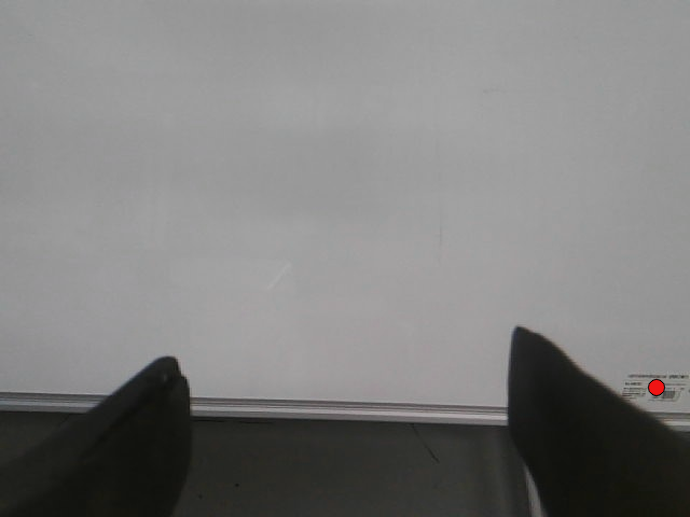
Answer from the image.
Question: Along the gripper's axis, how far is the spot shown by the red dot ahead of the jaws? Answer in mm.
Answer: 259

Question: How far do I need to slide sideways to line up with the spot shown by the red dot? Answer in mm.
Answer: right by 241

